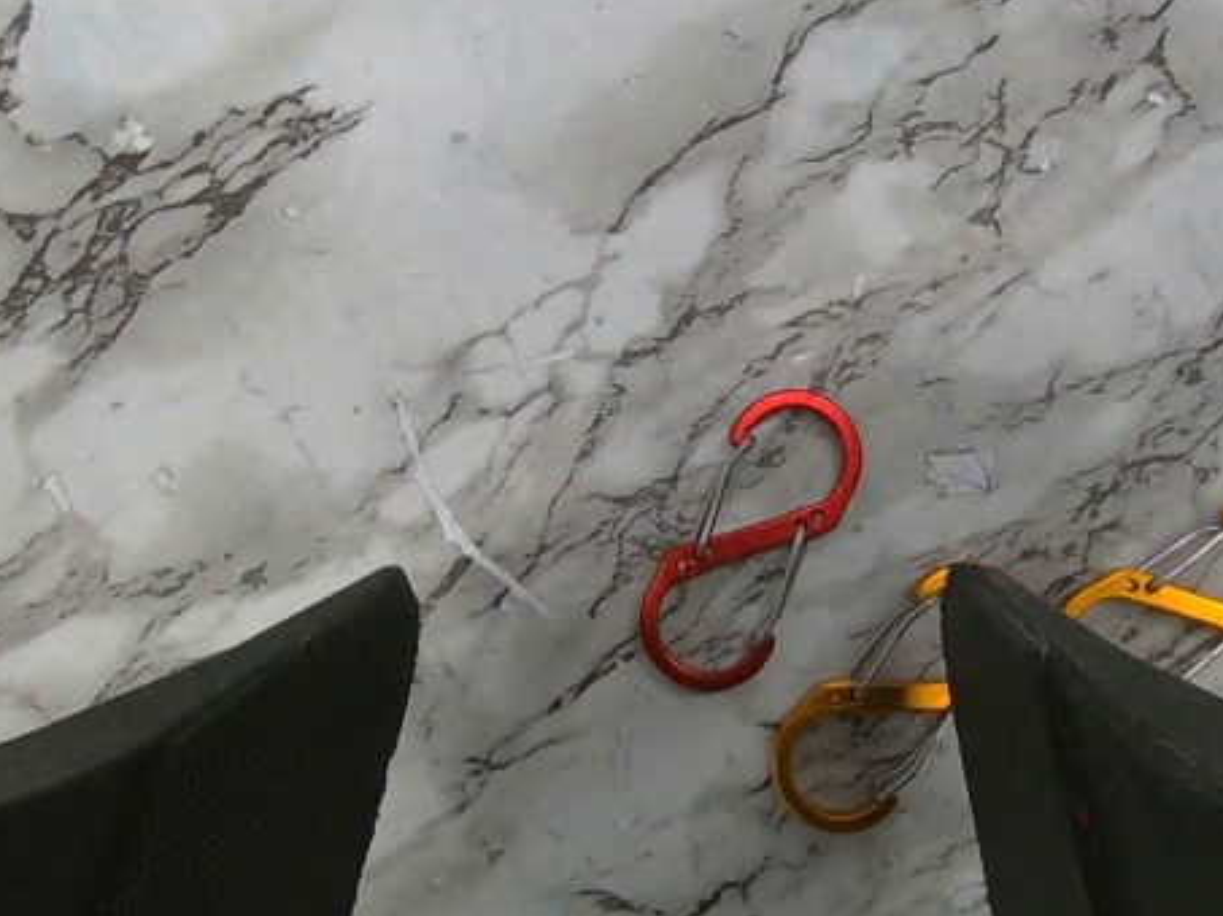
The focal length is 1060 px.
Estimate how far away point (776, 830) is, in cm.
17.2
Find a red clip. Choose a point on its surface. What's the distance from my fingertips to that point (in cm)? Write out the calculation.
Where the fingertips would meet: at (679, 592), depth ≈ 14.9 cm
Red clip: at (711, 552), depth ≈ 16.9 cm
Forward = object depth − fingertip depth = 16.9 − 14.9 = 2.0 cm
Right of the fingertips ≈ 0.4 cm
Down from the fingertips ≈ -0.4 cm
Distance = √(forward² + right² + down²) = √(2.0² + 0.4² + (-0.4)²) = 2.1 cm
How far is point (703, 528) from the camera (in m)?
0.171
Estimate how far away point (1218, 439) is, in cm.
17.8
